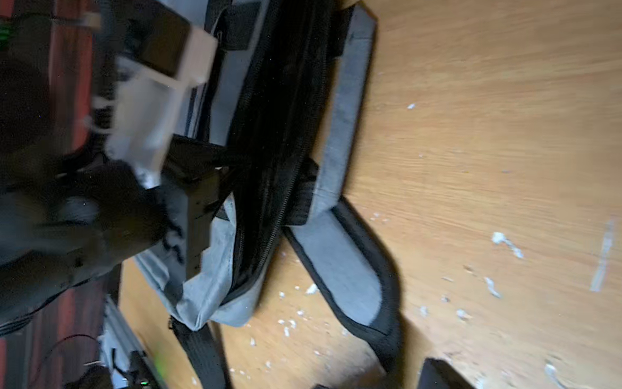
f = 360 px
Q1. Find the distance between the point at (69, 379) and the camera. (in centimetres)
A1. 74.9

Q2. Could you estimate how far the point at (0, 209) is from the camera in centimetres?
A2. 12.1

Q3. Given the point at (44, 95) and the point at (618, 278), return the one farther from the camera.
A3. point at (618, 278)

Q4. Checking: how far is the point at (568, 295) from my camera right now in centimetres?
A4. 18.9

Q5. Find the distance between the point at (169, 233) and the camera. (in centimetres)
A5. 21.1

